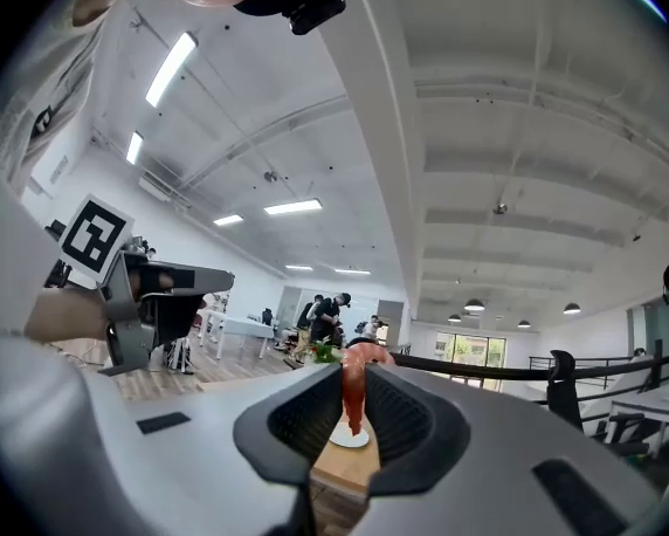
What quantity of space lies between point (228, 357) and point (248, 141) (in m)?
4.072

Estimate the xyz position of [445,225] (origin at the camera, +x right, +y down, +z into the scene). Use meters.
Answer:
(2.559, -1.031, 3.635)

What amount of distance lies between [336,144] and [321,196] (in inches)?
57.19

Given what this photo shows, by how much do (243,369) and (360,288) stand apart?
4.847 metres

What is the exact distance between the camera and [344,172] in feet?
10.503

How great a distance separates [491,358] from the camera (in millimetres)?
4972

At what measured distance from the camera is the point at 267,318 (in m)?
6.510

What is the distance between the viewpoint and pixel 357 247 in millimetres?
5958

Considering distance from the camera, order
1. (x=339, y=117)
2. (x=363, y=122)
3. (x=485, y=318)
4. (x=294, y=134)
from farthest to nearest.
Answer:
(x=485, y=318), (x=294, y=134), (x=339, y=117), (x=363, y=122)

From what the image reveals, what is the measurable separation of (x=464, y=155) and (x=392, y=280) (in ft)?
16.186

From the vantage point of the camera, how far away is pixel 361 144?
2.535 m

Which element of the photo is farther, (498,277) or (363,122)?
(498,277)

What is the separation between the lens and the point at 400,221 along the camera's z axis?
5.199 ft

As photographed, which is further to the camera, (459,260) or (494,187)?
(459,260)

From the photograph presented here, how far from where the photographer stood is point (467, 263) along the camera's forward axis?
4.636m

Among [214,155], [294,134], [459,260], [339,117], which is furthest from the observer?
[459,260]

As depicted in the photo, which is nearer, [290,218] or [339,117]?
[339,117]

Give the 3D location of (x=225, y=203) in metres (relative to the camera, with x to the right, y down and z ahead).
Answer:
(-3.493, -2.077, 5.097)

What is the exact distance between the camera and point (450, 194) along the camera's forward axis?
113.66 inches

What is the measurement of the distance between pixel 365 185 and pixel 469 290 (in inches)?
233.67

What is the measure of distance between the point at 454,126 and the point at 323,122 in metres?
1.873

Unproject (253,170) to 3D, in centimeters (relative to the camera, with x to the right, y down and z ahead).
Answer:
(-185.4, -220.3, 360.8)

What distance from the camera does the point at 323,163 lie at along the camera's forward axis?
10.133ft
